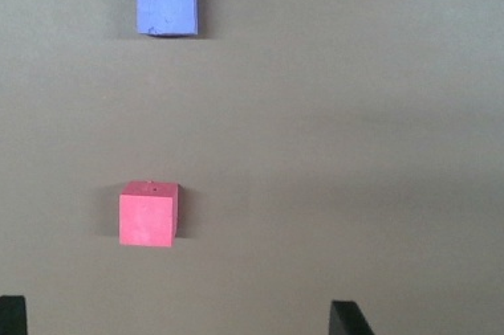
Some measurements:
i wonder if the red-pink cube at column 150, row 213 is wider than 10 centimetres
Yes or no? no
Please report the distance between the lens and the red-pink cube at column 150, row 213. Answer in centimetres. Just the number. 57.7
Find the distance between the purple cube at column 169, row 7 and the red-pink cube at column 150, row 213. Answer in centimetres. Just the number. 22.7
